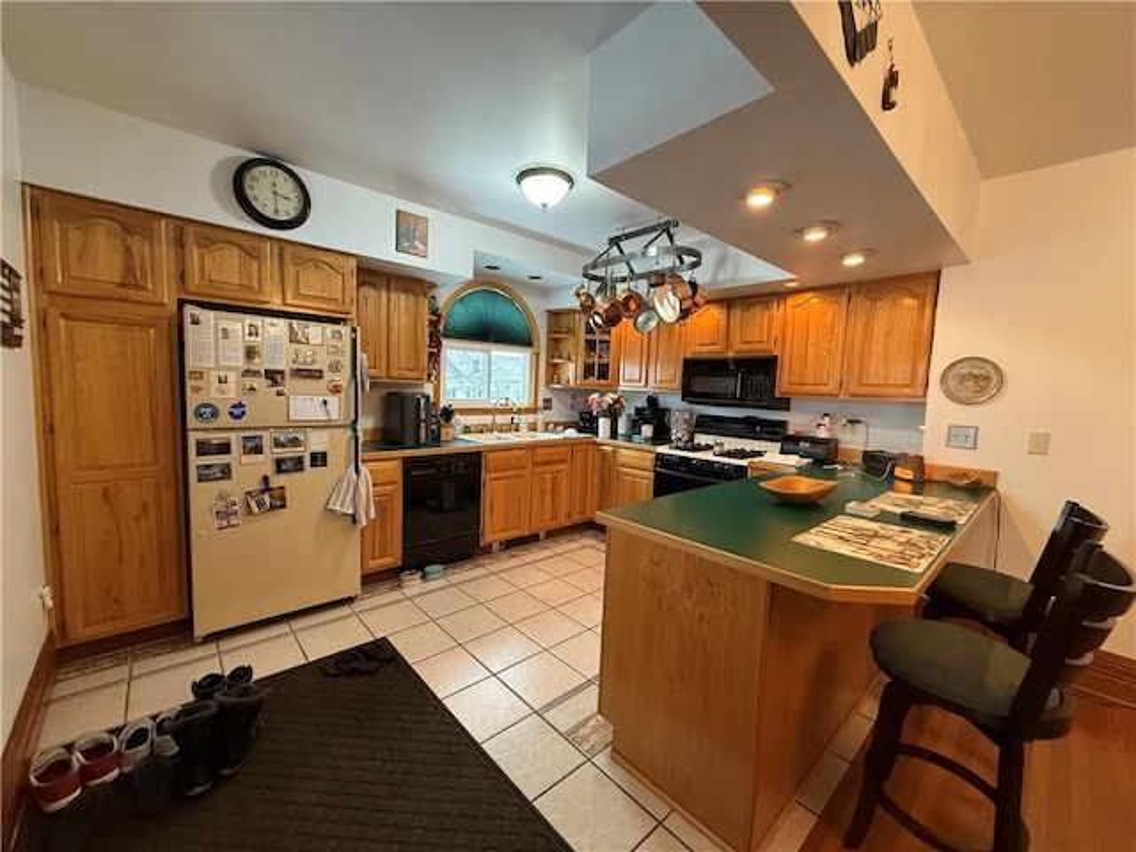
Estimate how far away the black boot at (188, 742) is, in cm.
155.7
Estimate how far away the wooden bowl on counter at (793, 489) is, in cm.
197.0
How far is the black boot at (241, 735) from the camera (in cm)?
163.9
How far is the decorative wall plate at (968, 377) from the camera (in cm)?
261.7
